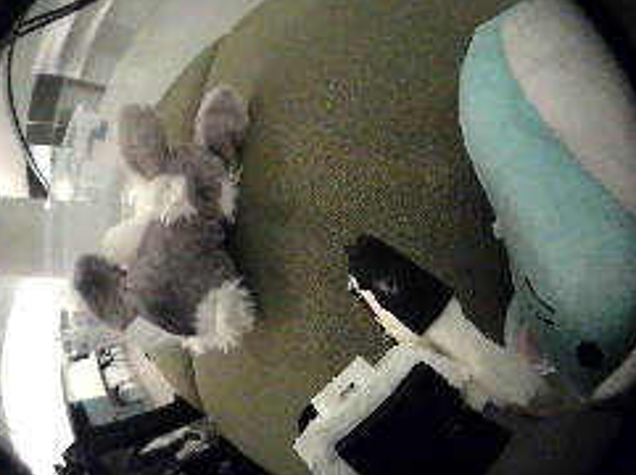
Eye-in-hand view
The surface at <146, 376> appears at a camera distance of 204.0 cm.
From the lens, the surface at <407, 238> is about 8.8 cm away.
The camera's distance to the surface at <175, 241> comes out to 10.1 cm.
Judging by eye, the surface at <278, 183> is 12.5 cm from the camera.
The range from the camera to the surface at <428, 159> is 8.5 cm.
